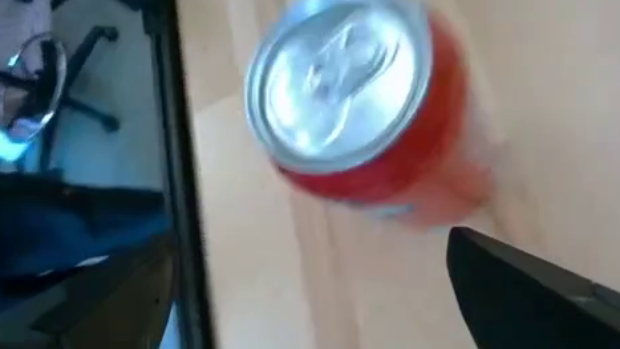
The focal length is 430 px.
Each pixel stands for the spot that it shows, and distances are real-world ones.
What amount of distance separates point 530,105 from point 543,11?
0.147ft

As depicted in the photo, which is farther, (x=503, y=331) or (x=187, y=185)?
(x=187, y=185)

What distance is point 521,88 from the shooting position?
8.02 inches

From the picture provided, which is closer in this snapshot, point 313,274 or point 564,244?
point 564,244

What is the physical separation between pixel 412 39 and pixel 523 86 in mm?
116

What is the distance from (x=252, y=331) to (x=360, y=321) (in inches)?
2.72

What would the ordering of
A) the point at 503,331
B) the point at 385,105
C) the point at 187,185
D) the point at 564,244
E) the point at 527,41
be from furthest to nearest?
the point at 187,185 → the point at 527,41 → the point at 564,244 → the point at 385,105 → the point at 503,331

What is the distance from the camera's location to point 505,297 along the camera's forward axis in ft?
0.29

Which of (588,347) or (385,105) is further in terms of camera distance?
(385,105)

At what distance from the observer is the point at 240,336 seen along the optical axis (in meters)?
0.26

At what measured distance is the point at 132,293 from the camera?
74 mm

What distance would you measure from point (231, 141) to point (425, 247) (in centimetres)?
14.1

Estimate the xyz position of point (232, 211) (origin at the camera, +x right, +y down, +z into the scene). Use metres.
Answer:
(-0.050, 0.024, 0.274)

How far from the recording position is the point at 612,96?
0.19 m

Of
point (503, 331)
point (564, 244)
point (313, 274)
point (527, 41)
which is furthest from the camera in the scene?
point (313, 274)

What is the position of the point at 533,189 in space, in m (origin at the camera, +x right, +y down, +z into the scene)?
(0.097, 0.006, 0.195)

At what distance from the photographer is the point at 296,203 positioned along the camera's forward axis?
0.25m

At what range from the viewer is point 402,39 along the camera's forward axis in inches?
4.44

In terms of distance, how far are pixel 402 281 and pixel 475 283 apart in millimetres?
119

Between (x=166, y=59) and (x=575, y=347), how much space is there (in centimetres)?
31.5

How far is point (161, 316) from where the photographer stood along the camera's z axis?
8.8 cm

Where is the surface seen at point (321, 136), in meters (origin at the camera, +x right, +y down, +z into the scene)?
(0.003, -0.010, 0.117)

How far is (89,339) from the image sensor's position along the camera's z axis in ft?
0.20
